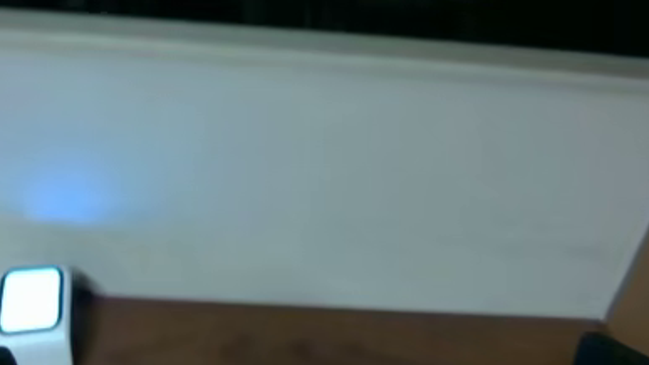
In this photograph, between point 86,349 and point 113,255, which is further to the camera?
point 113,255

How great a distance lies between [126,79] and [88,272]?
29.3cm

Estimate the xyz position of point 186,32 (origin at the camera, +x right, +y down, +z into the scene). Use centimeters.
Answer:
(-14.9, -16.2, 58.0)

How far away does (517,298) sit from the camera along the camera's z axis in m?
0.813

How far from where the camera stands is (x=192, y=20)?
0.595 m

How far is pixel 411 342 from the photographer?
75.7 cm

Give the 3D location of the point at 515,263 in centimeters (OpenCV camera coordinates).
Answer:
(26.5, 11.4, 77.6)

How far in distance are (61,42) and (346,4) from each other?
312mm

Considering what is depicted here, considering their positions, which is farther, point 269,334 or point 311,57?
point 269,334

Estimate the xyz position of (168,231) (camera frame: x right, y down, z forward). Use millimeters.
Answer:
(-205, 65, 700)

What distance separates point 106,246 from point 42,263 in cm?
9.4

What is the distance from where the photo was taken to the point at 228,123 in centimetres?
62.7

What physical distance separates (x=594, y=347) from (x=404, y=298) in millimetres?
721

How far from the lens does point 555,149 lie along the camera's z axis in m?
0.682

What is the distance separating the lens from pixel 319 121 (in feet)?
2.084

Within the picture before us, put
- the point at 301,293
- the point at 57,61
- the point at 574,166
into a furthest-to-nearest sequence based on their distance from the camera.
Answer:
the point at 301,293 > the point at 574,166 > the point at 57,61

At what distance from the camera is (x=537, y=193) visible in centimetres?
71.6

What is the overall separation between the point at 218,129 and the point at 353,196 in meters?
0.189

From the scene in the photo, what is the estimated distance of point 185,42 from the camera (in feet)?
1.892

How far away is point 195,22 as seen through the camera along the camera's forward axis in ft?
1.945

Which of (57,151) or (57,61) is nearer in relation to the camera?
(57,61)

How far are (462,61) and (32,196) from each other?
0.540 meters

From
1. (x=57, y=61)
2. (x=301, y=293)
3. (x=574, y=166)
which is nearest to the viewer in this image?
(x=57, y=61)
